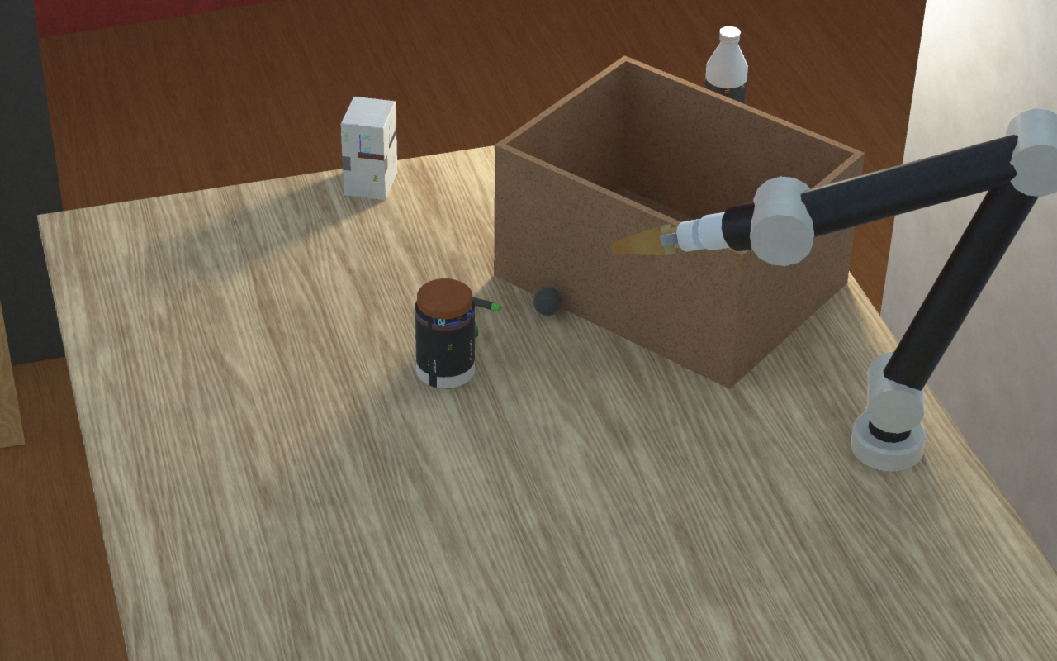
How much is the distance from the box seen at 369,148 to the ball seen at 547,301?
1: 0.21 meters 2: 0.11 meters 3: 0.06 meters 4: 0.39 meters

4

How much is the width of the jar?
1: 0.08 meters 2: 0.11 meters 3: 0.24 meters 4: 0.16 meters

1

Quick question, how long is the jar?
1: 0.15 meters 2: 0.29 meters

1

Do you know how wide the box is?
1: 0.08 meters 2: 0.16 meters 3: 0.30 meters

1

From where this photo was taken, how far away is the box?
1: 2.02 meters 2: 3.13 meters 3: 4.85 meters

2

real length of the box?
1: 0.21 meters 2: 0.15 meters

2

